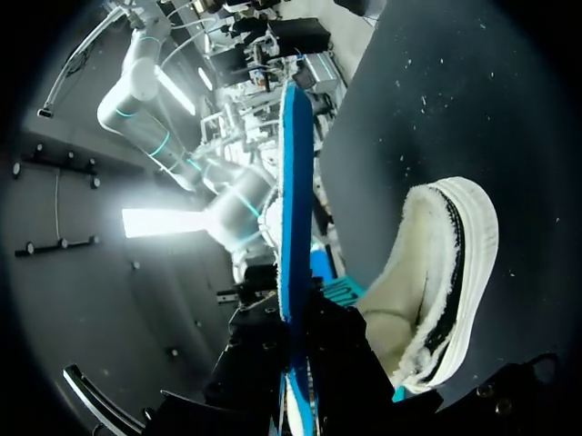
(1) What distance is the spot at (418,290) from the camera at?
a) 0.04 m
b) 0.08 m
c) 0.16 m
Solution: c
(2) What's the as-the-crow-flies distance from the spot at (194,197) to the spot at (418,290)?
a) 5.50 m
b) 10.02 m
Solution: a
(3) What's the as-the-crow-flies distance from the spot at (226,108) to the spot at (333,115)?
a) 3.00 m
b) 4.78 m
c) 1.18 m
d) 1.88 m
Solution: c
